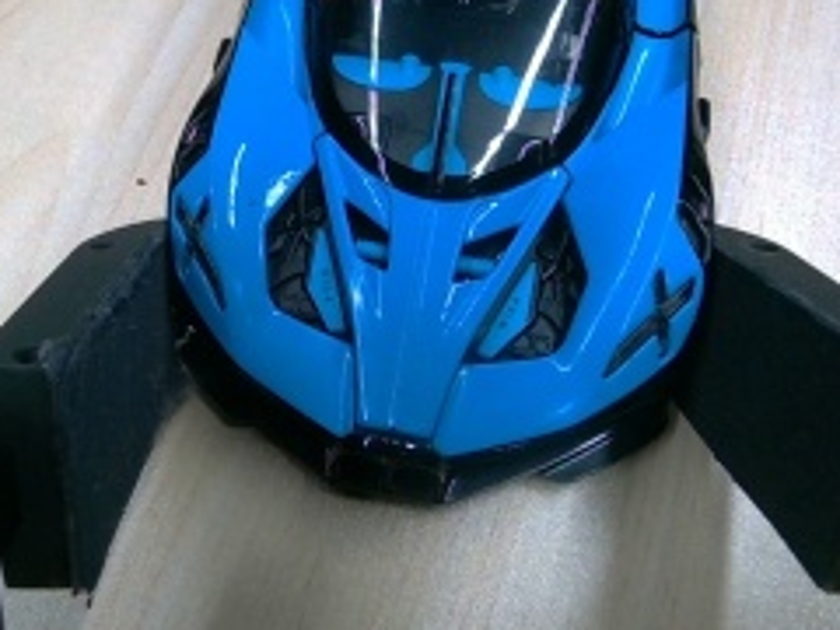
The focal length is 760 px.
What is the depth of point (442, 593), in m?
0.09
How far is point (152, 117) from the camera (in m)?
0.13
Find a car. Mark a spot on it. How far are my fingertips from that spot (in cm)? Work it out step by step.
Where the fingertips would meet: at (418, 271), depth ≈ 11.4 cm
Car: at (442, 194), depth ≈ 8.4 cm
Ahead = object depth − fingertip depth = 8.4 − 11.4 = -3.0 cm
Right of the fingertips ≈ 0.0 cm
Down from the fingertips ≈ -1.0 cm
Distance = √(ahead² + right² + down²) = √((-3.0)² + 0.0² + (-1.0)²) = 3.2 cm
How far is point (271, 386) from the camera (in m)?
0.08
